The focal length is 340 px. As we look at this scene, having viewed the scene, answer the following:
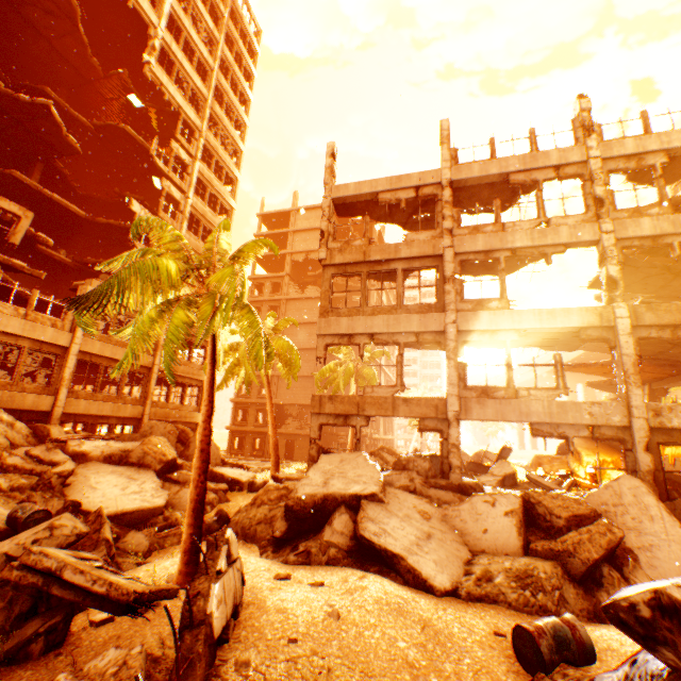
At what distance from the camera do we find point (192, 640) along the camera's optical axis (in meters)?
3.86

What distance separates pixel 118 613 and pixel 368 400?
27.9ft

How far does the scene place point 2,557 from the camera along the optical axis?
5.50 metres

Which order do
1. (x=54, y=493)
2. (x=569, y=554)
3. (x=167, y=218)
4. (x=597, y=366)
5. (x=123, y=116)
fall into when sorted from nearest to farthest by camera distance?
(x=569, y=554), (x=54, y=493), (x=597, y=366), (x=167, y=218), (x=123, y=116)

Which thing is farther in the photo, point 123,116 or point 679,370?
point 123,116

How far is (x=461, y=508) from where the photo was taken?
8734 mm

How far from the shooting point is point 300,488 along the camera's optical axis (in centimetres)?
870

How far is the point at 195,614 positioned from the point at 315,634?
168cm

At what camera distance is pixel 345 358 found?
29453 millimetres

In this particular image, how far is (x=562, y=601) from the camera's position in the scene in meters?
6.07

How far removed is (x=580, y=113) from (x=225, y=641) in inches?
713

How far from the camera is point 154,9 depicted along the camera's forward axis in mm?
23516

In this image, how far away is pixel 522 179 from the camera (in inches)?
502

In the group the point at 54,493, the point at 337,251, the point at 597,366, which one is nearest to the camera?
the point at 54,493

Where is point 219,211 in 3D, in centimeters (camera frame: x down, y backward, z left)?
(-1130, -2977, 1056)

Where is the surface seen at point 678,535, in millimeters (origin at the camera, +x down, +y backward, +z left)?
(4063, -7086, -7031)

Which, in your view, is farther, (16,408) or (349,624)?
(16,408)

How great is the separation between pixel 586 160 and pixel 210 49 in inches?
1238

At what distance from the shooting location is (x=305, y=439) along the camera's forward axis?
36.0 m

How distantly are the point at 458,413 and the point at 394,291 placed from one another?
50343 mm

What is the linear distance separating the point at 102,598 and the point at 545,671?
5952 millimetres

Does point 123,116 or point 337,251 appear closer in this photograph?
point 337,251

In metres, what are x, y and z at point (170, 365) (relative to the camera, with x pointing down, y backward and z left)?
(0.59, -8.01, 3.99)
